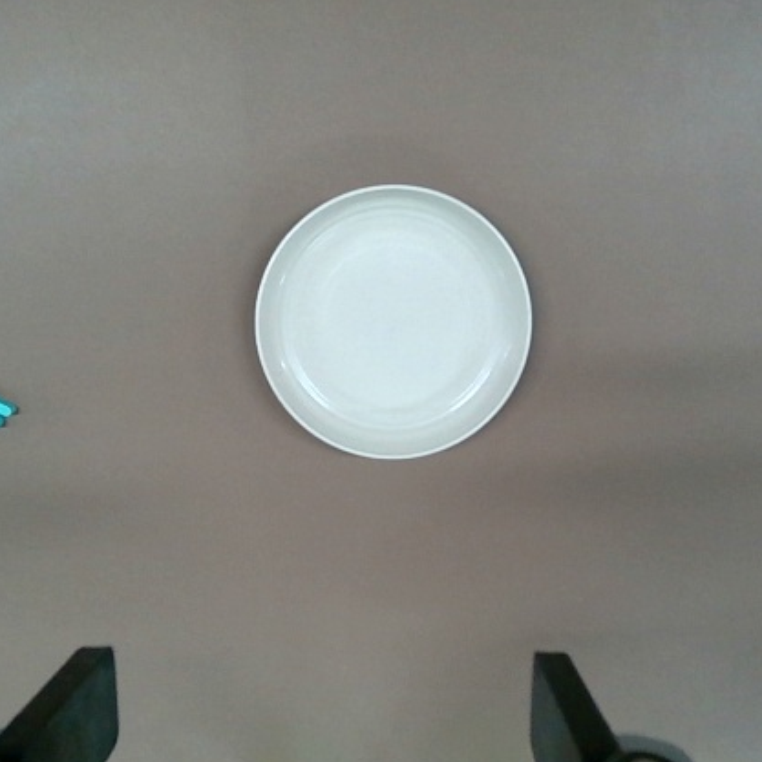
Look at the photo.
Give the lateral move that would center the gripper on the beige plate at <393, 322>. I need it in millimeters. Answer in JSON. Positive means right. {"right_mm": 27}
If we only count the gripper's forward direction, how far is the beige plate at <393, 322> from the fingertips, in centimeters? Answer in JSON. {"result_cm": 37.4}
